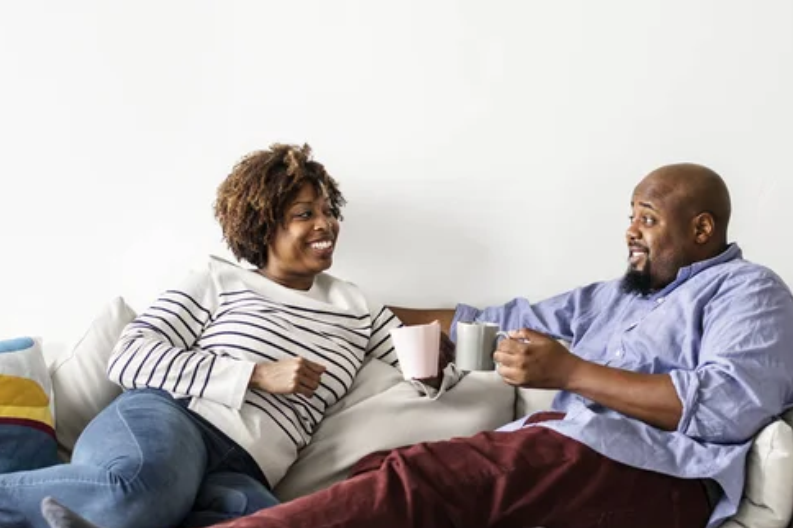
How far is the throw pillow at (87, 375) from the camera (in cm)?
252.5
